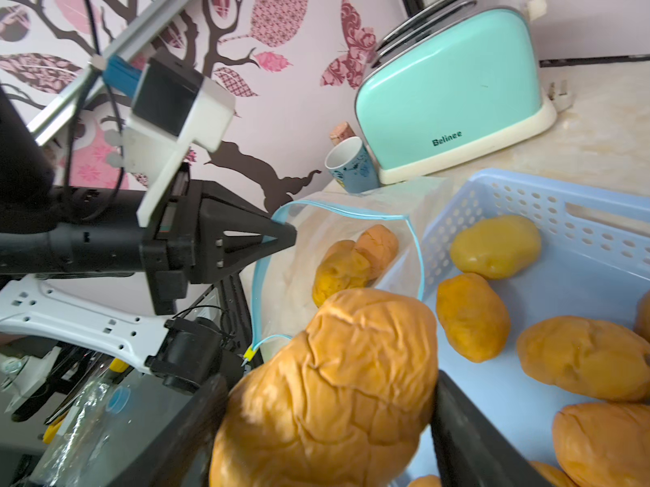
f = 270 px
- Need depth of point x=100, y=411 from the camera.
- 644 mm
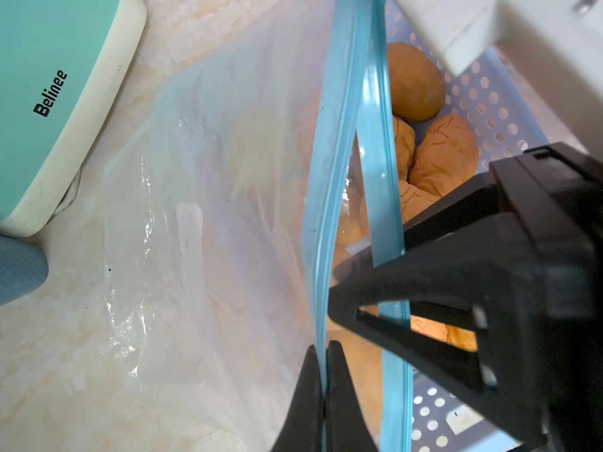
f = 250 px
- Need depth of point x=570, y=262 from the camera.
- 52 mm
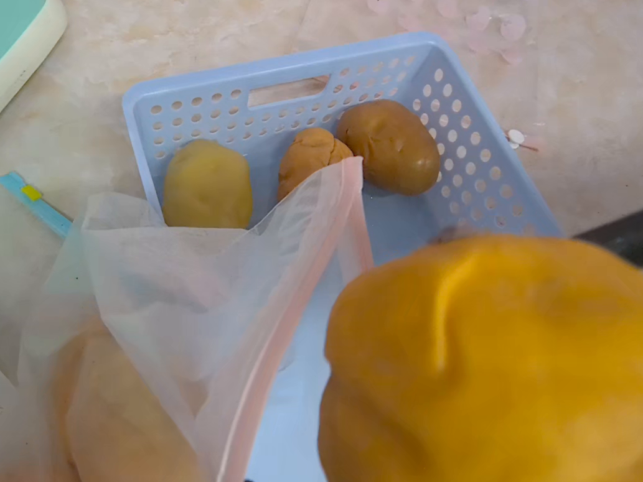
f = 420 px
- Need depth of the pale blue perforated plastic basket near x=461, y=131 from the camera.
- 367 mm
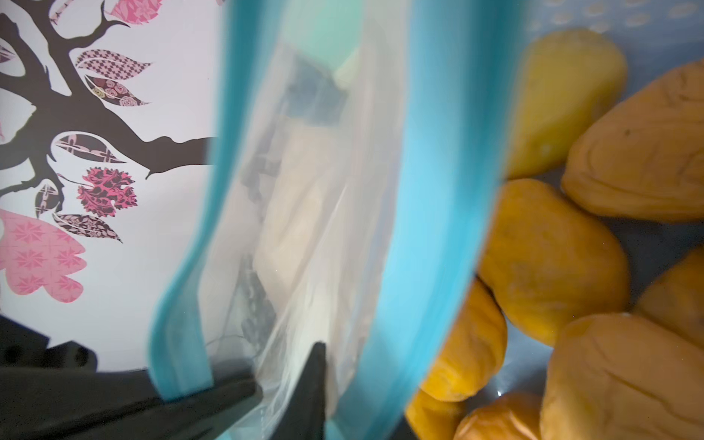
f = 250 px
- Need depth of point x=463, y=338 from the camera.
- 135 mm
